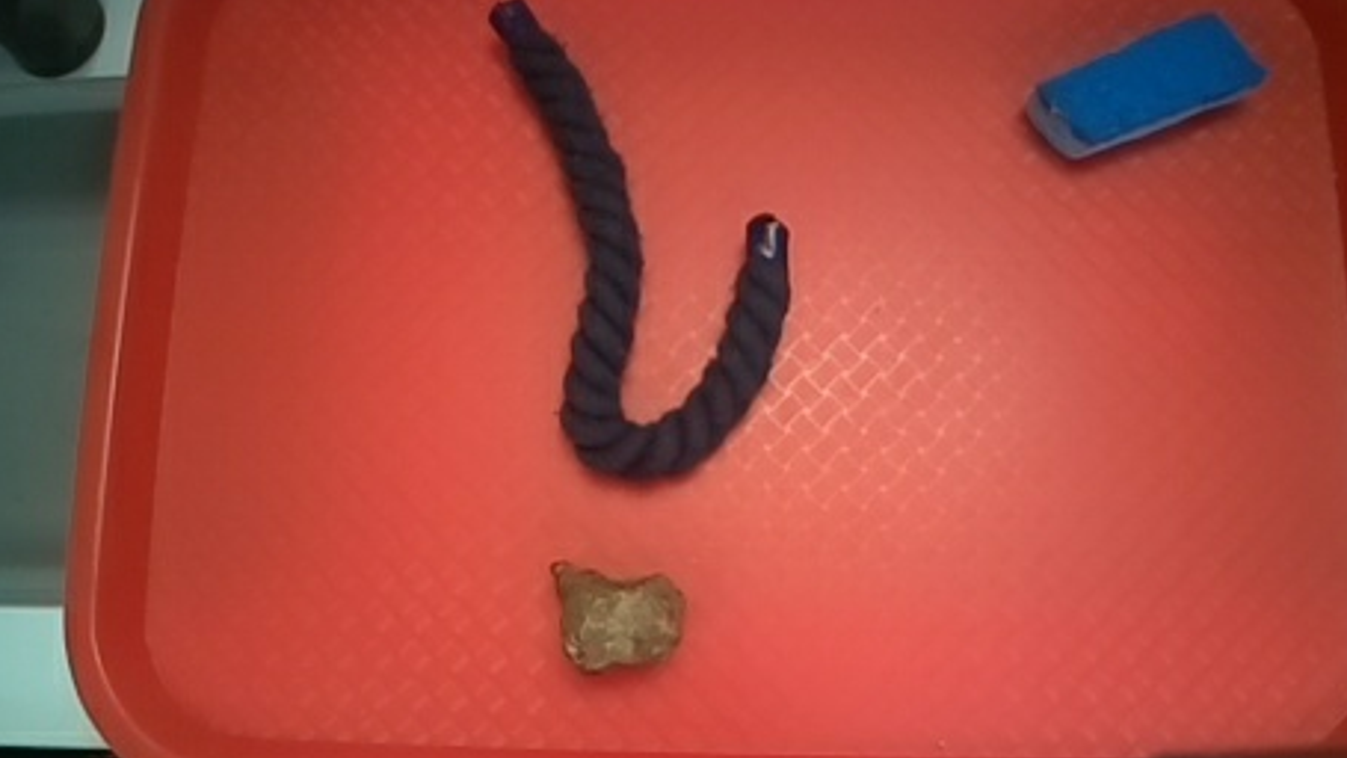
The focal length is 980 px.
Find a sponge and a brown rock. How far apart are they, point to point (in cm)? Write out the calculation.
Sponge: pixel (1150, 84), depth ≈ 30.0 cm
Brown rock: pixel (614, 620), depth ≈ 27.4 cm
Gap in the image plane ≈ 23.3 cm
Depth gap = 30.0 - 27.4 = 2.6 cm
Distance = √(gap in the image plane² + depth gap²) = √(23.3² + 2.6²) = 23.4 cm
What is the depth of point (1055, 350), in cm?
29.8
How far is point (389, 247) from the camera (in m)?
0.298
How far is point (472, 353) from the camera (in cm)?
29.5
